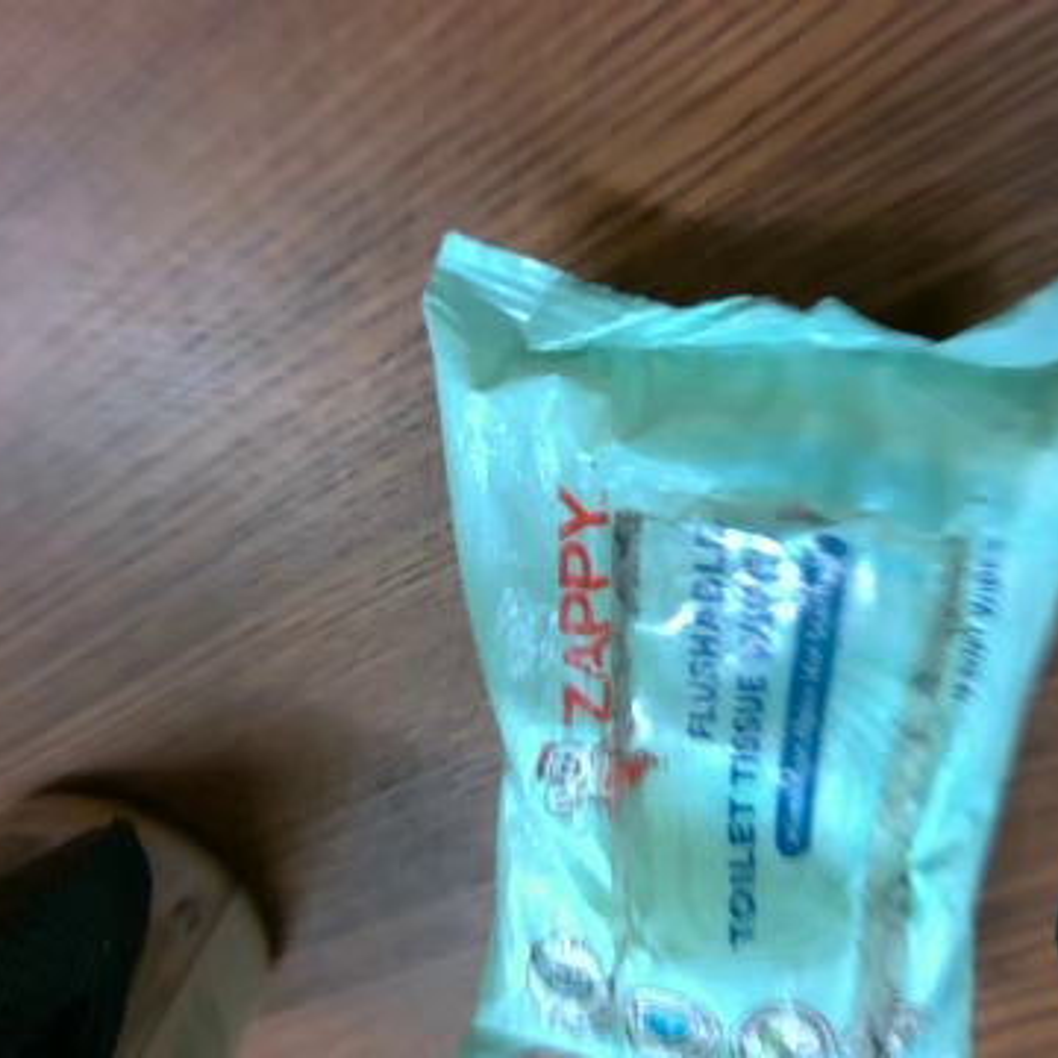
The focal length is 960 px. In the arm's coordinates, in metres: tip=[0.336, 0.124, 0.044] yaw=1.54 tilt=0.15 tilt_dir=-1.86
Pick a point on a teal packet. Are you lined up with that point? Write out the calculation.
Teal packet: at (777, 489)
Spot straight below the gripper: (633, 723)
Gap right in the image: about 0.015 m
Gap up in the image: about 0.032 m
Image right, in the arm's axes = (cos(yaw), sin(yaw)) = (cos(1.54), sin(1.54)) = (0.031, 1.000)
Image up, in the arm's axes = (-sin(yaw), cos(yaw)) = (-1.000, 0.031)
Move = gap right * image right + gap up * image up = 0.015 * (0.031, 1.000) + 0.032 * (-1.000, 0.031) = (-0.032, 0.016) m
Goal = tip + move = (0.336, 0.124) + (-0.032, 0.016) = (0.304, 0.140) m
Distance to move = sqrt((-0.032)^2 + 0.016^2) = 0.036 m
Lined up (within 0.02 m)? 0.036 >= 0.02, so no
